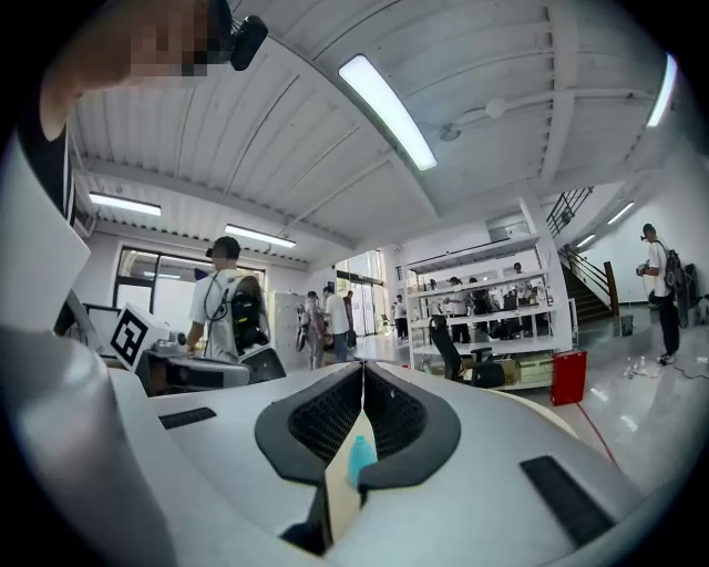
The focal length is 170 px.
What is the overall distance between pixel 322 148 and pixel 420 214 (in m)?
2.02

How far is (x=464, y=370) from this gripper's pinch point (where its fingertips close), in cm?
203.0

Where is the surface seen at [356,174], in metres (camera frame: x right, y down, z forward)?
(-0.060, -1.382, 1.891)

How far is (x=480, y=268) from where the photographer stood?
244.98 inches

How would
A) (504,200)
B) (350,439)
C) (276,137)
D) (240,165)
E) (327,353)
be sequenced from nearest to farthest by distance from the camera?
1. (350,439)
2. (276,137)
3. (240,165)
4. (504,200)
5. (327,353)

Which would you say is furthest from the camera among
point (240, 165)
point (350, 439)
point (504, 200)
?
point (504, 200)

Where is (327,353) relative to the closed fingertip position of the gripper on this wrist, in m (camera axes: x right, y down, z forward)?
(-0.918, 1.883, 4.272)

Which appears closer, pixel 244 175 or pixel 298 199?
pixel 244 175

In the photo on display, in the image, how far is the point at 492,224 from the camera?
6.48 meters

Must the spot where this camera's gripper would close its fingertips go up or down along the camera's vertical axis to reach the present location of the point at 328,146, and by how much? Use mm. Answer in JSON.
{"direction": "up", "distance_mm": 1500}

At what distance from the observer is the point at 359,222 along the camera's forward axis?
301.7 cm

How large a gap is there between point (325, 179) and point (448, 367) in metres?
2.60

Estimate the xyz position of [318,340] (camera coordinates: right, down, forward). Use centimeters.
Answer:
(-76.4, 102.5, 288.6)

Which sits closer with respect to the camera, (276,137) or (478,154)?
(276,137)

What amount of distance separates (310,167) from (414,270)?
208.2 cm

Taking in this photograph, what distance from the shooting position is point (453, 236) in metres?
7.13

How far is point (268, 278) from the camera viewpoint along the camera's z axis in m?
4.10

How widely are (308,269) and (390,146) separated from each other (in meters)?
4.16

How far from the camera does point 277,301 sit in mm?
3679

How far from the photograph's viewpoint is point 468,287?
74.12 inches

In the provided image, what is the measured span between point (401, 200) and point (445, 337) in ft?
6.84

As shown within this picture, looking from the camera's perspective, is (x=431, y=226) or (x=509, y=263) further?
(x=509, y=263)

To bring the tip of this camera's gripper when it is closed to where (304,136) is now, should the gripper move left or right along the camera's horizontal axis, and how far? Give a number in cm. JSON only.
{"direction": "left", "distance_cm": 55.8}

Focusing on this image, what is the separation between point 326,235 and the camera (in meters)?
3.20

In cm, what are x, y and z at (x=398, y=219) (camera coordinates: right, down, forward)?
(70.5, -121.0, 300.5)

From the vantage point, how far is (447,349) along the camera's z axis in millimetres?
1575

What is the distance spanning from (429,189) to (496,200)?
1125 mm
